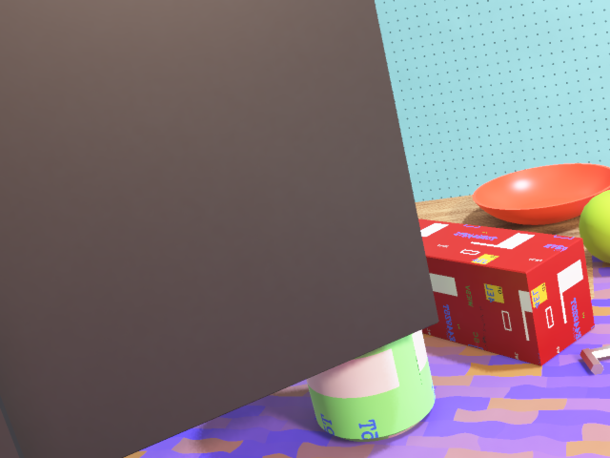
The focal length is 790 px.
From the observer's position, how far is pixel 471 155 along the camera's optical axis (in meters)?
1.27

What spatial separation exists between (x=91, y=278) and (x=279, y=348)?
108 mm

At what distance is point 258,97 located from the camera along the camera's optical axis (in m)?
0.39

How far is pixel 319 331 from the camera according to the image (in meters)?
0.43

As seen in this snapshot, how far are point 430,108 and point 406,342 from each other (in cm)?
83.1

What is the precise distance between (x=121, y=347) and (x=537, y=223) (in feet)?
1.67

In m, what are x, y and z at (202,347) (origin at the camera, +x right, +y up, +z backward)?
(-0.053, -0.061, -0.405)

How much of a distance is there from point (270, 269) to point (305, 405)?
186 millimetres

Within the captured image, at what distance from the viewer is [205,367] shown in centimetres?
40.7

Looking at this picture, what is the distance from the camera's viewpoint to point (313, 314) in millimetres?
427

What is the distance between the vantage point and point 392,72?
4.158ft

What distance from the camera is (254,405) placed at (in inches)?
22.90

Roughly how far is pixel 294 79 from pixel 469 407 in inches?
9.79

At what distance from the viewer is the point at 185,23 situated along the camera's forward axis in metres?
0.37

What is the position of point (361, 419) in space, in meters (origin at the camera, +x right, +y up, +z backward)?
(0.035, -0.118, -0.492)

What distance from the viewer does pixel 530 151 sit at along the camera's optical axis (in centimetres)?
123.1

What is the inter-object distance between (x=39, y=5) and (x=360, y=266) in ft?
0.69

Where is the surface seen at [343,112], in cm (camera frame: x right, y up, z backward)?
(2.0, 6.1, -41.3)
